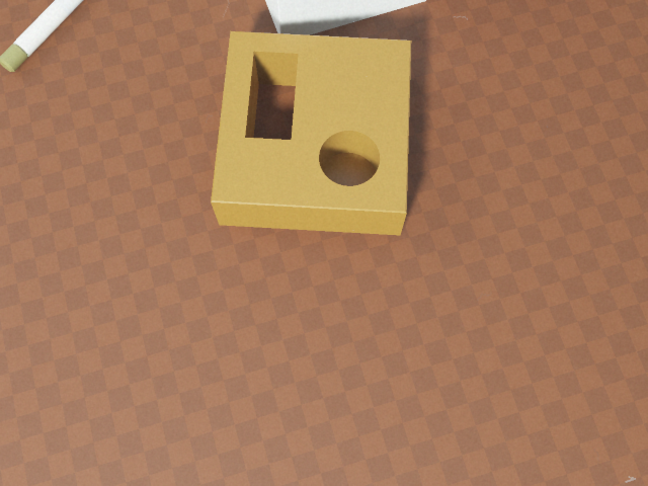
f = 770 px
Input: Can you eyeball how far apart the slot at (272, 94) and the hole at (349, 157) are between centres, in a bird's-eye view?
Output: 1.6 inches
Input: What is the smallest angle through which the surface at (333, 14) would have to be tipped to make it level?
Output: 90°
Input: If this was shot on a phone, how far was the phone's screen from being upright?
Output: 71°
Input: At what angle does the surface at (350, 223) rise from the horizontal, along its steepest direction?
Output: 90°
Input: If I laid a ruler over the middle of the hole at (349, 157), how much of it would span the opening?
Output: 0.9 inches
